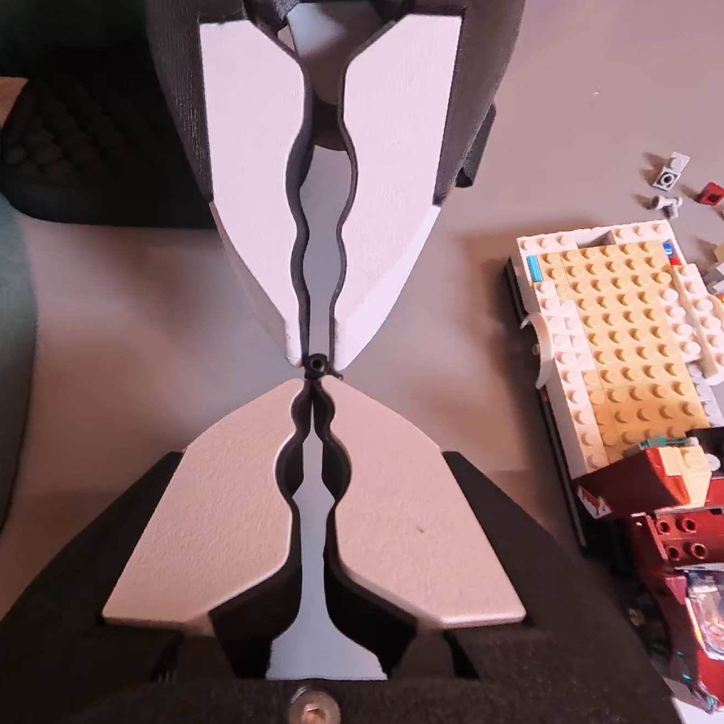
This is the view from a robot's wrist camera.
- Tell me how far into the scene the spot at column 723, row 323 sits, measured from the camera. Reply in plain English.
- In this image, the depth of the spot at column 723, row 323 is roughly 18.7 cm.
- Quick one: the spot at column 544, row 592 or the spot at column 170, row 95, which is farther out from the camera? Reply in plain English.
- Ranking the spot at column 170, row 95 and the spot at column 544, row 592 by depth, the farther comes out as the spot at column 170, row 95.
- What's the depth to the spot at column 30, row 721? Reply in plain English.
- From where the picture was taken, the spot at column 30, row 721 is about 4.4 cm away.
